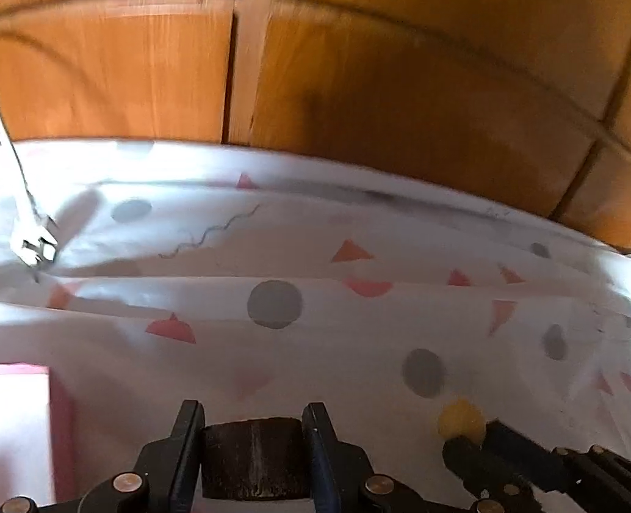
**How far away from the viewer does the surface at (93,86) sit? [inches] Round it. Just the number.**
10

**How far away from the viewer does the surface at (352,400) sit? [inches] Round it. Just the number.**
7

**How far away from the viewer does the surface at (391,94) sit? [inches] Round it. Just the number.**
12

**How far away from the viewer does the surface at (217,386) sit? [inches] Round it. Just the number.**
7

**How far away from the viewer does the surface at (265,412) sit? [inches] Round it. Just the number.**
7

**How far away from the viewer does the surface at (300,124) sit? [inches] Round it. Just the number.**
12

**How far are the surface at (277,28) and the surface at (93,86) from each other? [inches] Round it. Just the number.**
6

